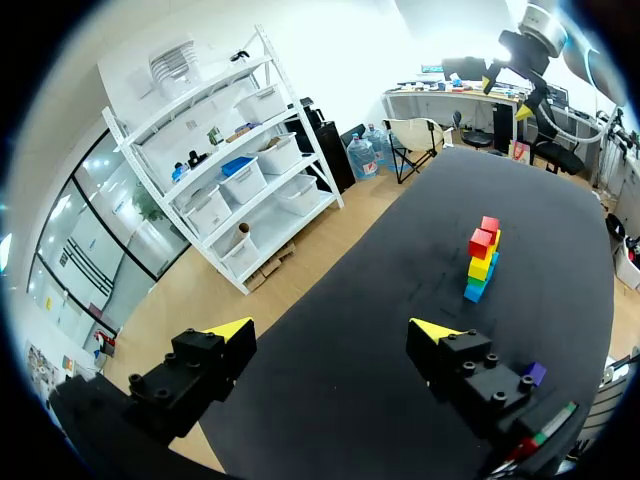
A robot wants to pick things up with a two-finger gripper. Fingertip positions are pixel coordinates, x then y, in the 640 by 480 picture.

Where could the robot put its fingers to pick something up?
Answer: [[469, 237], [498, 250]]

